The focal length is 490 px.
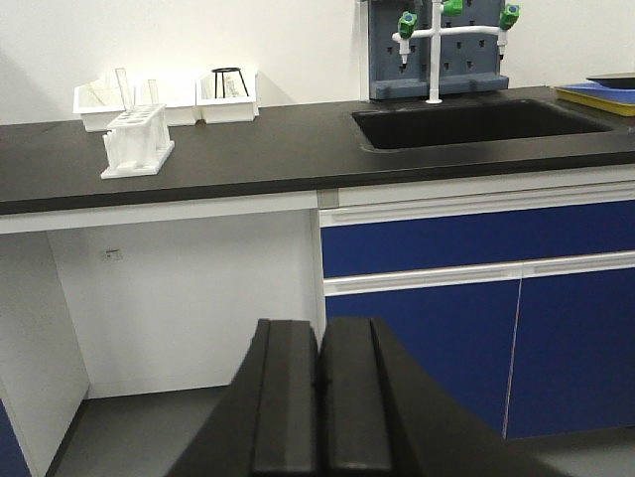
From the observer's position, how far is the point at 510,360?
1.060 meters

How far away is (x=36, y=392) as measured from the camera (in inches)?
45.91

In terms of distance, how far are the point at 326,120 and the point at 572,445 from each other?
40.07 inches

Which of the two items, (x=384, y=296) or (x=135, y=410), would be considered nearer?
(x=384, y=296)

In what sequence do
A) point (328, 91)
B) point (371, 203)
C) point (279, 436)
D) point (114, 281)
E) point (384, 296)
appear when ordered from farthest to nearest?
point (328, 91), point (114, 281), point (384, 296), point (371, 203), point (279, 436)

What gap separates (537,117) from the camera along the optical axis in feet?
4.380

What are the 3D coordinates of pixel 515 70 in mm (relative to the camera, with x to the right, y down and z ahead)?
(637, -493, 1597)

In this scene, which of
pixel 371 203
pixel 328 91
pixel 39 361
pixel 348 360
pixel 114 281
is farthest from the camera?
pixel 328 91

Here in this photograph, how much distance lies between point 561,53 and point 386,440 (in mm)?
1790

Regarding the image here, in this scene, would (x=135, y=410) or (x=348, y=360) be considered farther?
(x=135, y=410)

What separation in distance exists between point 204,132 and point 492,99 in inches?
32.04

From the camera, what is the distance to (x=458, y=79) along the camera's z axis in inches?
58.77

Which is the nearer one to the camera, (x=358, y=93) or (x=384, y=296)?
(x=384, y=296)

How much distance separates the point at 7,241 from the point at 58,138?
324 mm

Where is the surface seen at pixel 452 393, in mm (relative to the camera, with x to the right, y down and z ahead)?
(294, 371, 1076)

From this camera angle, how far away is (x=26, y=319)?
1.139 metres

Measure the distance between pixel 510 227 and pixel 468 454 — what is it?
3.097ft

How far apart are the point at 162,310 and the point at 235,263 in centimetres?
25.1

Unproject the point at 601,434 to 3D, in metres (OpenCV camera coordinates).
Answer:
(0.711, 0.532, 1.241)

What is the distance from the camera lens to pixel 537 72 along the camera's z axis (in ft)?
5.264

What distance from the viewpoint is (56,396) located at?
1.263 meters

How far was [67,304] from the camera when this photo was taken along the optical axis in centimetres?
134.8

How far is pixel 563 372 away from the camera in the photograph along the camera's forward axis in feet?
3.546
